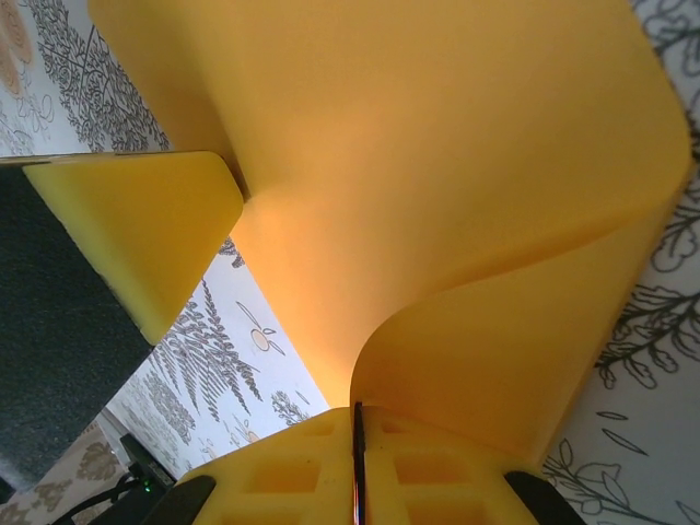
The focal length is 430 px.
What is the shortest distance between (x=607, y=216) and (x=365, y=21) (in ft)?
0.139

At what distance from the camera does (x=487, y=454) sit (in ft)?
0.222

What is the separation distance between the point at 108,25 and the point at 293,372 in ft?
0.349

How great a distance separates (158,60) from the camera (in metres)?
0.102

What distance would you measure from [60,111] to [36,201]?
0.440ft

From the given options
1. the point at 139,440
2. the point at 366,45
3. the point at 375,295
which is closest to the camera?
the point at 366,45

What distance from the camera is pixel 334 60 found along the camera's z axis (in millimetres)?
68

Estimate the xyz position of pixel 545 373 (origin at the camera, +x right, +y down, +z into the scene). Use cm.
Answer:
(2.9, 1.7, 6.4)

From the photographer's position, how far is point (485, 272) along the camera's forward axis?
6.6 centimetres

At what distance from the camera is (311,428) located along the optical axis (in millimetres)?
78

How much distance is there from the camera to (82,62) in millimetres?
134

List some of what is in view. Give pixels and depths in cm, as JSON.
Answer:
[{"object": "paper", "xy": [438, 143], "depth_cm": 6.2}]

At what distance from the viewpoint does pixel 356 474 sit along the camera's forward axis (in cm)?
6.5

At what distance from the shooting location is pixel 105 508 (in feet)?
1.272

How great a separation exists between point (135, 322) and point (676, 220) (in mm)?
81

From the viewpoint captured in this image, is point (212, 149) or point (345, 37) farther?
point (212, 149)

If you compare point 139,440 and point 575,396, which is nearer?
point 575,396

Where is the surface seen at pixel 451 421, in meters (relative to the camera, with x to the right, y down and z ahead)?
(0.019, 0.030, 0.081)
